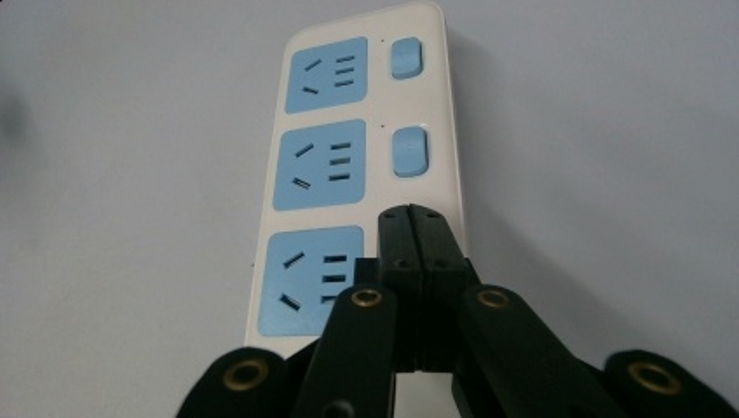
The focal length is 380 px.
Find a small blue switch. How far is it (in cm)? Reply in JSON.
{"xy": [408, 136], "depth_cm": 12.9}
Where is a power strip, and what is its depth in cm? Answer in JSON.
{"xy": [363, 152], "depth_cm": 13.3}
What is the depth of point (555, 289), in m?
0.125
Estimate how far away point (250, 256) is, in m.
0.164
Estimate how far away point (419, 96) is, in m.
0.136
